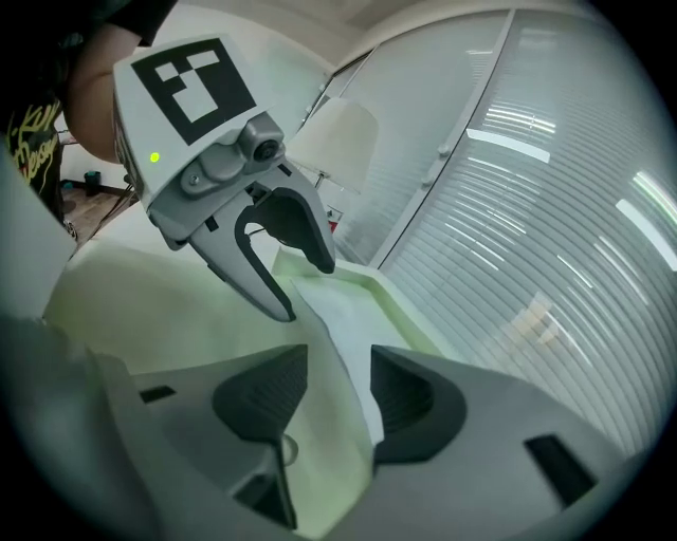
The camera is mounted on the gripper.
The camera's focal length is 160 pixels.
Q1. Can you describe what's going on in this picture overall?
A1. This is a wide fisheye view from a gripper whose own jaws fill the bottom of the frame. A second gripper, with a black-and-white marker on top, reaches in over a pale greenish surface, with a person's arm beside it. Large glass panels with horizontal stripes and a lamp stand in the background.

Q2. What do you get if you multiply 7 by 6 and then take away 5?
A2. 37

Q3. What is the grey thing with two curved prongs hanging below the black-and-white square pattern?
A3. It is a two-fingered gripper with dark pads on its fingers.

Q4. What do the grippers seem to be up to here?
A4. Handling something on the pale surface, though exactly what is unclear

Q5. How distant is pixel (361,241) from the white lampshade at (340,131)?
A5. I get 12.9 in.

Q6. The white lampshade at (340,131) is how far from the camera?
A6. I'd say 9.4 in.

